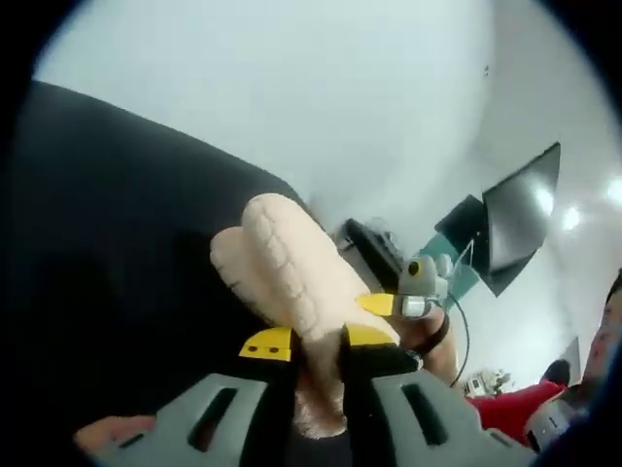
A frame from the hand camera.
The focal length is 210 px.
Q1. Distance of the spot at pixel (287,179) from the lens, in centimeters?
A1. Roughly 75.1 centimeters.

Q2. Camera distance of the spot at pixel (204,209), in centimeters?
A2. Roughly 26.4 centimeters.

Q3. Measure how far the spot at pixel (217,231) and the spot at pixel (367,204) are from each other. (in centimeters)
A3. Roughly 112.9 centimeters.

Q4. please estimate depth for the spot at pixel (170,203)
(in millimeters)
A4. Roughly 213 millimeters.

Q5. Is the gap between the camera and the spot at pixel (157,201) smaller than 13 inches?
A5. Yes.

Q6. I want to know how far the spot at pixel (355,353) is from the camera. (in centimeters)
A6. Roughly 7.9 centimeters.

